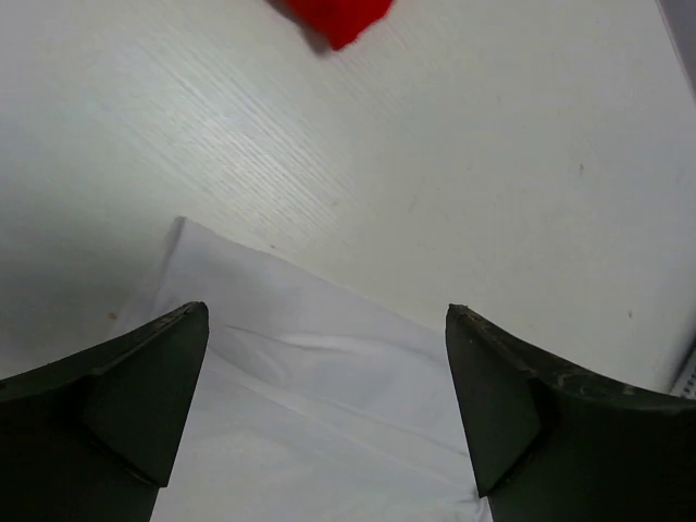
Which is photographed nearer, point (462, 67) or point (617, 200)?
point (462, 67)

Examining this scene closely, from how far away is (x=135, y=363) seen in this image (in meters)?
0.099

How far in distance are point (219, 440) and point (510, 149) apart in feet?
1.044

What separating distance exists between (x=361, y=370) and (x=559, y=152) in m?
0.263

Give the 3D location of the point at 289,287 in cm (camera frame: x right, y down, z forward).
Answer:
(-3.4, 1.5, 28.8)

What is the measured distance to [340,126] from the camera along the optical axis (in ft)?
0.927

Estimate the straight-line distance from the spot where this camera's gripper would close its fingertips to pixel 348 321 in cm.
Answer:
16.7

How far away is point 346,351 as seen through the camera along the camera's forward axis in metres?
0.319

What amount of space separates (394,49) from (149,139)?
0.171 metres

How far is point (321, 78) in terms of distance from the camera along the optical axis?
0.270 meters

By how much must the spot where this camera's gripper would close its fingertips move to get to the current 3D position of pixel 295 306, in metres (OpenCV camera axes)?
(-0.025, 0.011, 0.143)

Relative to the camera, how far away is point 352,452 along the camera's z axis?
0.341 metres

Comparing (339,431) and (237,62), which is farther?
(339,431)

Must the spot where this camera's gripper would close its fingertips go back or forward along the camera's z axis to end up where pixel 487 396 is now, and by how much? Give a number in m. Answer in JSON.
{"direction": "back", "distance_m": 0.043}

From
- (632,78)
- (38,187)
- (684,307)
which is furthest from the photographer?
(684,307)

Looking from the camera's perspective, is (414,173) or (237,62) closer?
(237,62)

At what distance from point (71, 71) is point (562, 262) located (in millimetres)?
419

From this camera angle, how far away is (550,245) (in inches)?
15.85

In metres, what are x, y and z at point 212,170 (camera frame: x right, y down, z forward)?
(-0.075, -0.056, 0.251)

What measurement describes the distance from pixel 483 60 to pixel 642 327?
0.391 m

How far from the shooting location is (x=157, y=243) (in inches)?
9.65

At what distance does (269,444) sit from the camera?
0.304 m

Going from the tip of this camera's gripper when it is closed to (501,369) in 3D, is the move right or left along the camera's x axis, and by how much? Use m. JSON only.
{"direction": "right", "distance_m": 0.042}

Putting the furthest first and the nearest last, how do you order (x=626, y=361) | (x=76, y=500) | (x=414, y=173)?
(x=626, y=361)
(x=414, y=173)
(x=76, y=500)

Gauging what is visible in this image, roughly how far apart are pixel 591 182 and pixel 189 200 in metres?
0.372

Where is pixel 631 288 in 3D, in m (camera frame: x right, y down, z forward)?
(0.332, 0.027, 0.482)

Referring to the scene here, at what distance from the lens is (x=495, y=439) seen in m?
0.102
